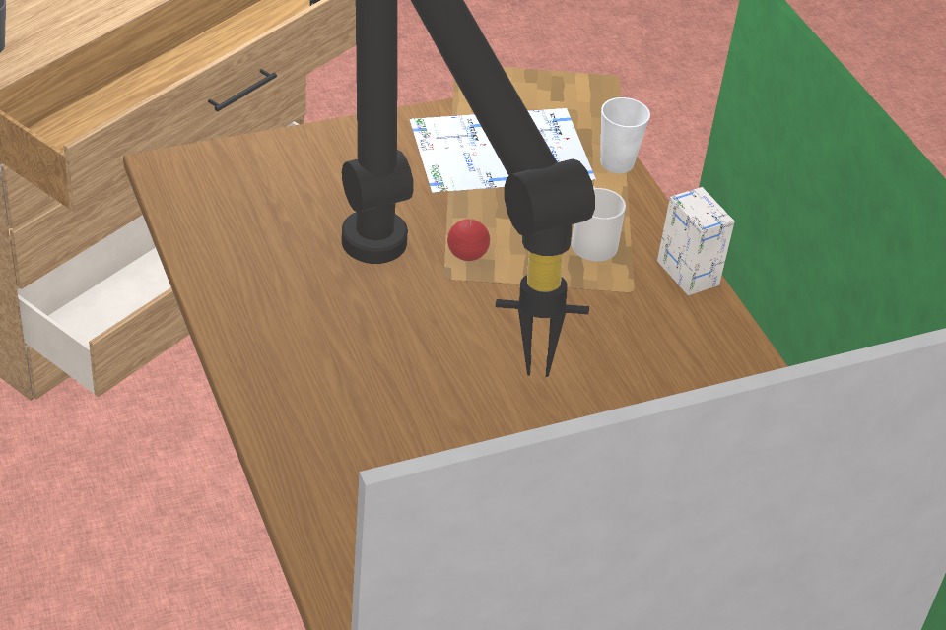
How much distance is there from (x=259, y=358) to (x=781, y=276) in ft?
3.905

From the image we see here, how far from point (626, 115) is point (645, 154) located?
1.591m

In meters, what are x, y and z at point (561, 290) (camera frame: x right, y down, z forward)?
(0.118, -0.032, 2.308)

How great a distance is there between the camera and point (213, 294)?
9.071ft

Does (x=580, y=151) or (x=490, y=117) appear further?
(x=580, y=151)

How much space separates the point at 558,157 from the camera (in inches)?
121.66

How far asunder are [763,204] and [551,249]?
124.7cm

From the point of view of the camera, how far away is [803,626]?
2.413m

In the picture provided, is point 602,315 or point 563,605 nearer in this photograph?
point 563,605

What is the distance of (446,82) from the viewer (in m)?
4.806

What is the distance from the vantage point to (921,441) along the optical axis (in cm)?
219.5

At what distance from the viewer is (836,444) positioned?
2123 millimetres

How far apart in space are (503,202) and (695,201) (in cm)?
35.9

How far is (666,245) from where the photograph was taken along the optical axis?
2867 mm

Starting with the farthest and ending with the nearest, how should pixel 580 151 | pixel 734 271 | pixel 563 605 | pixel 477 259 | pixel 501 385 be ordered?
pixel 734 271, pixel 580 151, pixel 477 259, pixel 501 385, pixel 563 605

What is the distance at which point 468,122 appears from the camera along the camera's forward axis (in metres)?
3.145

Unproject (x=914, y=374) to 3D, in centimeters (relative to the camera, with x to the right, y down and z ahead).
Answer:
(53.4, 7.2, 208.3)
